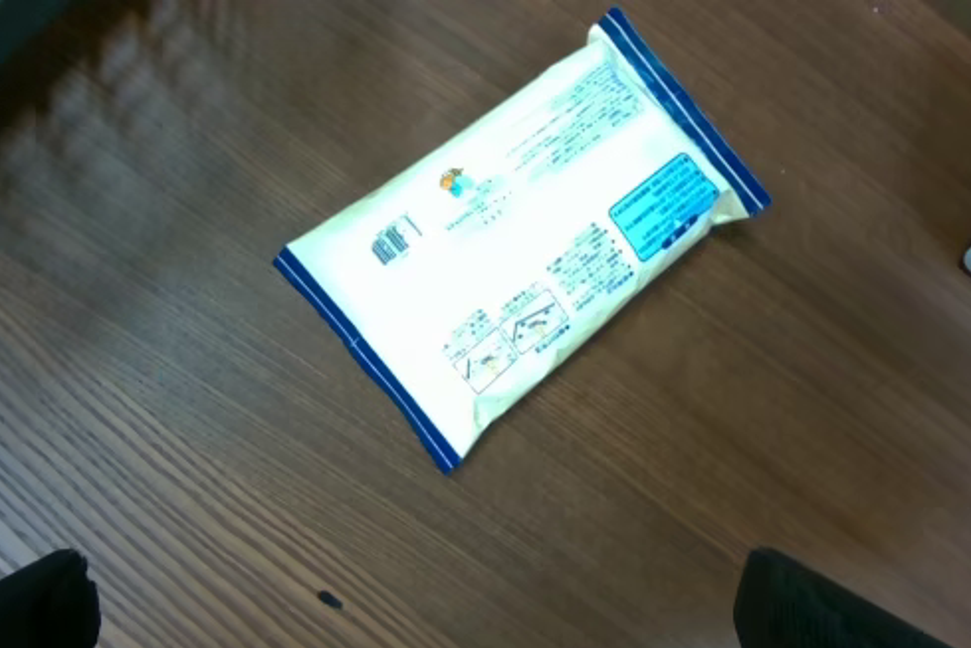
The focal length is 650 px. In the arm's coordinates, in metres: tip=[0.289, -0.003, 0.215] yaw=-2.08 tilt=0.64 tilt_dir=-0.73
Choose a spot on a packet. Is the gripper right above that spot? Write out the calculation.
Packet: pixel (470, 270)
Spot straight below the gripper: (338, 504)
Offset right in the picture ≈ 0.063 m
Offset up in the picture ≈ 0.117 m
Picture right, in the arm's axes = (cos(yaw), sin(yaw)) = (cos(-2.08), sin(-2.08)) = (-0.487, -0.873)
Picture up, in the arm's axes = (-sin(yaw), cos(yaw)) = (0.873, -0.487)
Move = offset right × picture right + offset up × picture up = 0.063 × (-0.487, -0.873) + 0.117 × (0.873, -0.487) = (0.071, -0.112) m
Target = tip + move = (0.289, -0.003) + (0.071, -0.112) = (0.360, -0.115) m
Distance to move = √(0.071² + (-0.112)²) = 0.133 m
Lined up (within 0.02 m)? 0.133 ≥ 0.02, so no
